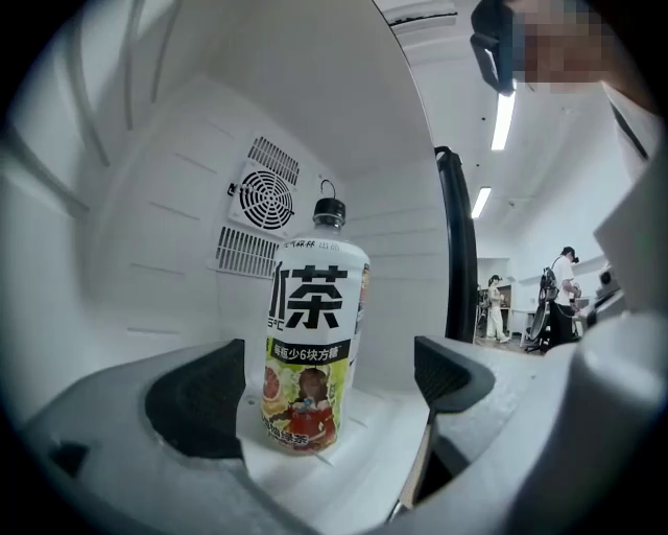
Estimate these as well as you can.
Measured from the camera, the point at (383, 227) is 27.8 centimetres away.
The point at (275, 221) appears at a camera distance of 21.7 centimetres.
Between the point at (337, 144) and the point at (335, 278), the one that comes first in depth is the point at (335, 278).
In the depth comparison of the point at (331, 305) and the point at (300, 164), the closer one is the point at (331, 305).
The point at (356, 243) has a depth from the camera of 30.5 centimetres.
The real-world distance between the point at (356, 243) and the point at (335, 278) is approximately 21.1 centimetres.
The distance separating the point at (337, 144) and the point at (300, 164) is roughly 7.8 centimetres.
